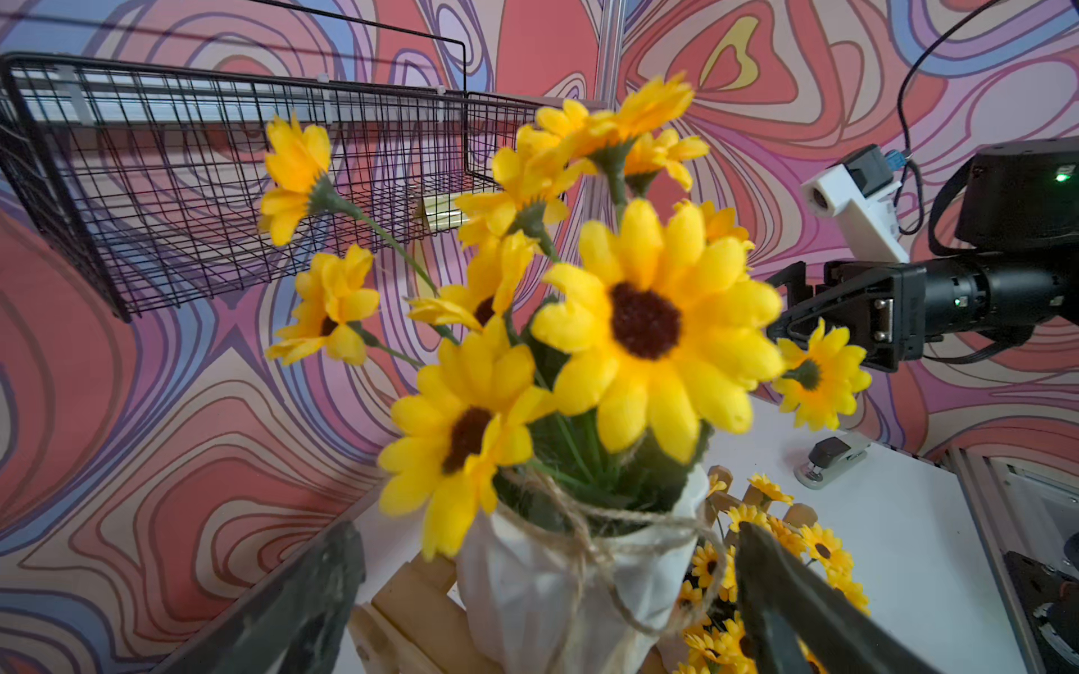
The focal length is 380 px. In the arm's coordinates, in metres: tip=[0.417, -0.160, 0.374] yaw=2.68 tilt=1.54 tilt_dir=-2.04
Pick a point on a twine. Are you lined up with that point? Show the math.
Twine: pixel (583, 542)
Going straight down, the gripper lands at: (542, 548)
Offset right in the picture ≈ 0.009 m
Offset up in the picture ≈ -0.001 m
Picture right, in the arm's axes = (cos(yaw), sin(yaw)) = (cos(2.68), sin(2.68)) = (-0.895, 0.445)
Picture up, in the arm's axes = (-sin(yaw), cos(yaw)) = (-0.445, -0.895)
Move = offset right · picture right + offset up · picture up = 0.009 · (-0.895, 0.445) + (-0.001) · (-0.445, -0.895) = (-0.008, 0.005) m
Goal = tip + move = (0.417, -0.160) + (-0.008, 0.005) = (0.409, -0.155) m
Length of the move = √((-0.008)² + 0.005²) = 0.009 m
Lined up (within 0.02 m)? 0.009 < 0.02, so yes
